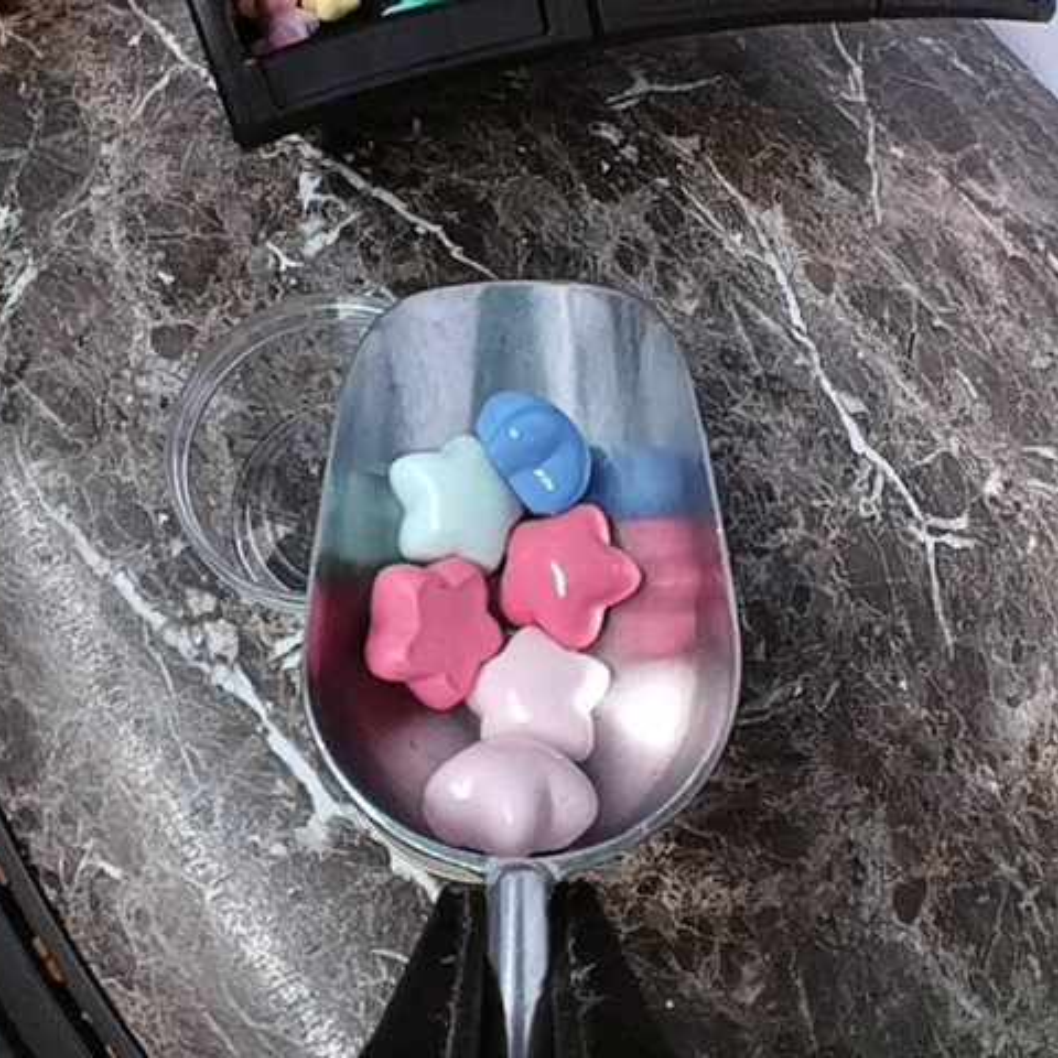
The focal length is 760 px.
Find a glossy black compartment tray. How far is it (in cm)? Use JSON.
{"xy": [281, 93], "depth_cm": 19.5}
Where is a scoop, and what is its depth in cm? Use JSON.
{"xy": [589, 351], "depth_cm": 13.6}
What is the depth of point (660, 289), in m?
0.276
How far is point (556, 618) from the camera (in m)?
0.115
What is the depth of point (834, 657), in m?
0.243
